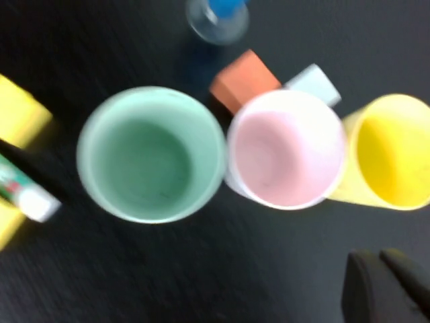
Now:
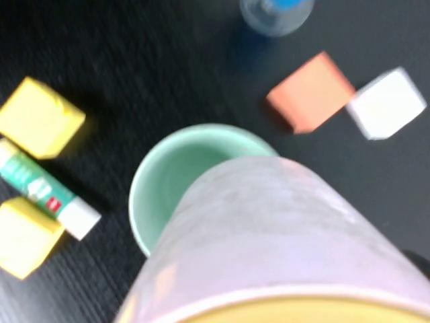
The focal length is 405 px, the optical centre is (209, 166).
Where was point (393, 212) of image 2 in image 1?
hidden
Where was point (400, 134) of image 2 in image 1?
hidden
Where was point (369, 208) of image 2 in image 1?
hidden
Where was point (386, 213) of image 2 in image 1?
hidden
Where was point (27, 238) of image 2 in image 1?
out of view
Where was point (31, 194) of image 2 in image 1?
out of view
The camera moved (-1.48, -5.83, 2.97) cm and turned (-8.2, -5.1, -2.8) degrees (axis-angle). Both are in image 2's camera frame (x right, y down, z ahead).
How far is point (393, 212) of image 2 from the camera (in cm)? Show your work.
Same point in image 1: hidden, so can't triangulate
Depth ≈ 32.0 cm
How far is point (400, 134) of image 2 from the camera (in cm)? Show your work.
Same point in image 1: hidden, so can't triangulate
Depth ≈ 31.8 cm
